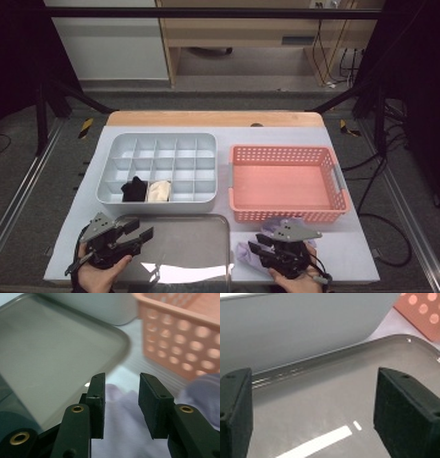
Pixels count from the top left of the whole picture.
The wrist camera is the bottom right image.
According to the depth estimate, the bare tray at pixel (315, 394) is 210 millimeters from the camera.
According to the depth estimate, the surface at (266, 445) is 170 millimeters from the camera.
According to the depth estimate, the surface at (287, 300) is 153 millimeters from the camera.
